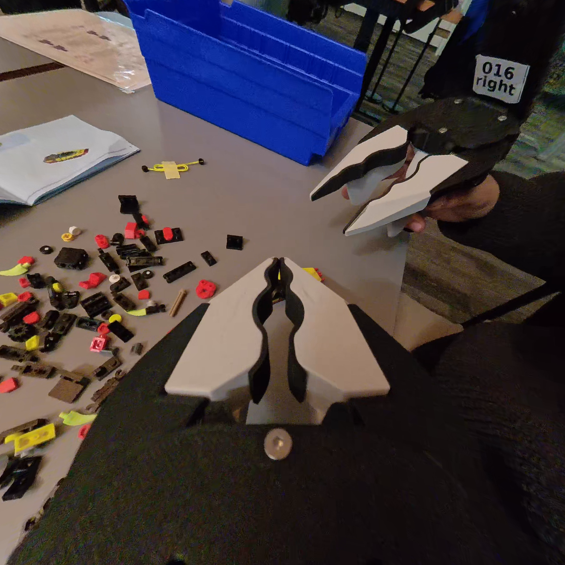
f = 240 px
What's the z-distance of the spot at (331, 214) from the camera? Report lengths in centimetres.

31 centimetres.

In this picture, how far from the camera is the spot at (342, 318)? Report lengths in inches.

3 inches.

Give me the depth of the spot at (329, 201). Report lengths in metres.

0.33 metres.

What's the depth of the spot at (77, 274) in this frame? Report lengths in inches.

8 inches.

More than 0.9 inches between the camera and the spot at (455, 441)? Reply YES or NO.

YES.

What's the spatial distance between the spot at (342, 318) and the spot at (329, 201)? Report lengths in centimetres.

27 centimetres.

